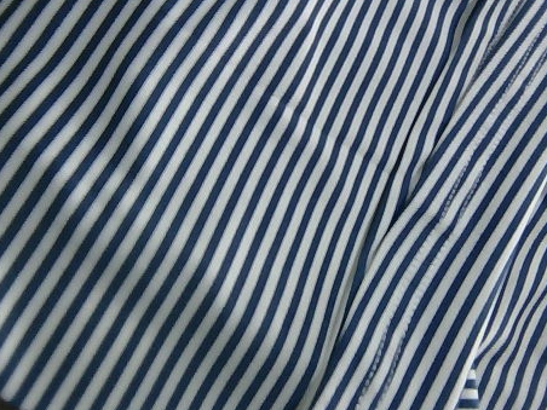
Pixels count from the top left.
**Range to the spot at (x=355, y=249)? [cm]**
About 19.6 cm

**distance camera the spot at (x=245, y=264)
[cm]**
About 18.1 cm

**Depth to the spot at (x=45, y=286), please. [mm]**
About 161 mm

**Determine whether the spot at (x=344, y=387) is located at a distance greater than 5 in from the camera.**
Yes

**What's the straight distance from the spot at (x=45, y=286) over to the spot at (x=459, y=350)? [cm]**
About 13.4 cm

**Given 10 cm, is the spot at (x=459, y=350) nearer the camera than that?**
No

